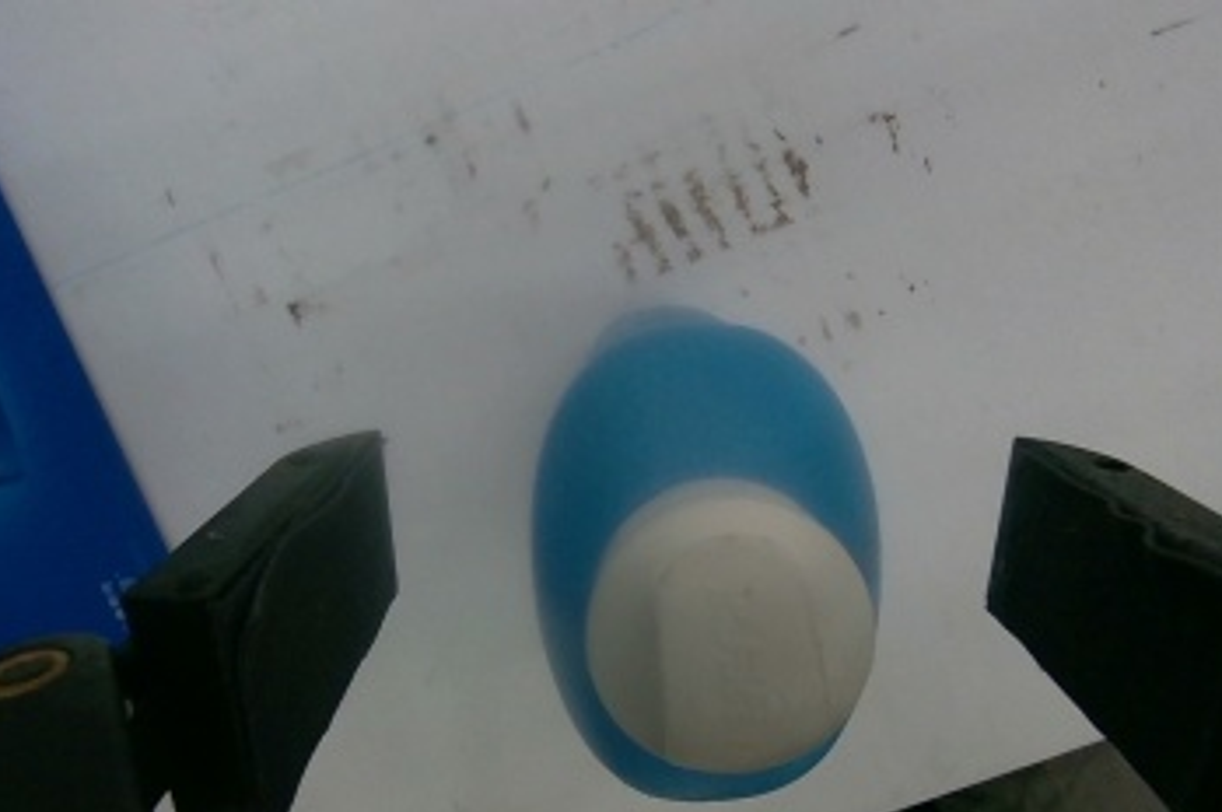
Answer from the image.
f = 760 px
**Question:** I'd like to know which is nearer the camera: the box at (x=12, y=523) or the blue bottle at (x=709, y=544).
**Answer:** the blue bottle

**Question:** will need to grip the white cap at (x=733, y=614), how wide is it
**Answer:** 3.1 centimeters

